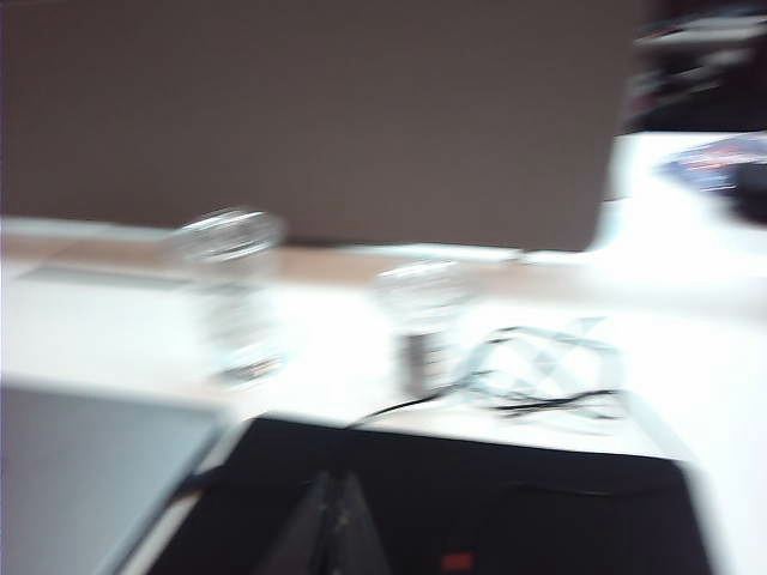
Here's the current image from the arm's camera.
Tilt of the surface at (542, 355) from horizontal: 0 deg
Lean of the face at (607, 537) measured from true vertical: 89 deg
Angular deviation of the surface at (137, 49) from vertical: 2 deg
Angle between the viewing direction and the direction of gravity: 62 deg
